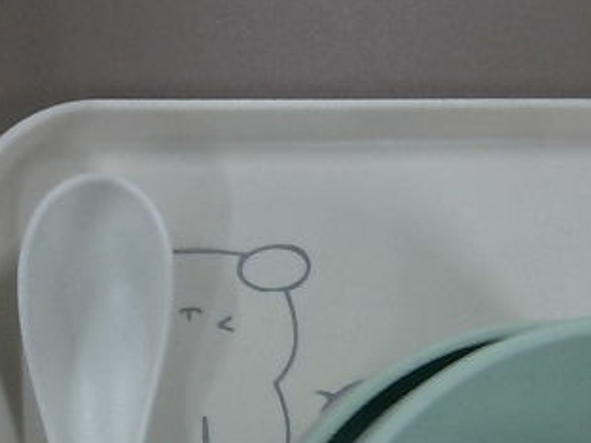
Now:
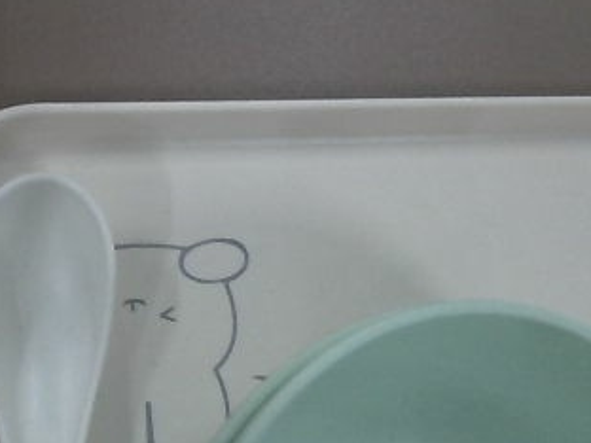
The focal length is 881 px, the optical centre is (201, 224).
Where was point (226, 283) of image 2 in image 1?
[286, 291]
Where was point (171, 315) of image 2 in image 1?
[229, 325]
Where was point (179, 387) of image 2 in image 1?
[237, 401]
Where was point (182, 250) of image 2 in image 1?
[241, 257]
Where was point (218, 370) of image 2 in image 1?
[278, 384]
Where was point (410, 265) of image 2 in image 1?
[480, 275]
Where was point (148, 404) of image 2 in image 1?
[205, 419]
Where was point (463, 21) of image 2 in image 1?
[535, 18]
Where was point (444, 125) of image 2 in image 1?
[516, 127]
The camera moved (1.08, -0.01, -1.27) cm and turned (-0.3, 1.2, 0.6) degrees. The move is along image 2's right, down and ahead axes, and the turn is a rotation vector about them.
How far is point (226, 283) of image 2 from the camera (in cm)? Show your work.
Same point in image 1: (286, 291)
Lens distortion: small
Corrected for the turn = (286, 291) rotated by (0.3, -1.2, -0.6) degrees = (268, 285)
Shift in x = 268 - 226 = 42 px
Pixels from centre = 268 - 201 = 67 px
Depth = (focal length × move right - pixels from centre × move ahead) / shift = (881 × 1.08 - 67 × (-1.27)) / 42 = (951.48 - (-85.09)) / 42 = 1036.57 / 42 = 24.7 cm
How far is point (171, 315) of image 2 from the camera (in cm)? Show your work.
Same point in image 1: (229, 325)
Lens distortion: small
Corrected for the turn = (229, 325) rotated by (0.3, -1.2, -0.6) degrees = (212, 320)
Shift in x = 212 - 171 = 41 px
Pixels from centre = 212 - 201 = 11 px
Depth = (focal length × move right - pixels from centre × move ahead) / shift = (881 × 1.08 - 11 × (-1.27)) / 41 = (951.48 - (-13.97)) / 41 = 965.45 / 41 = 23.5 cm
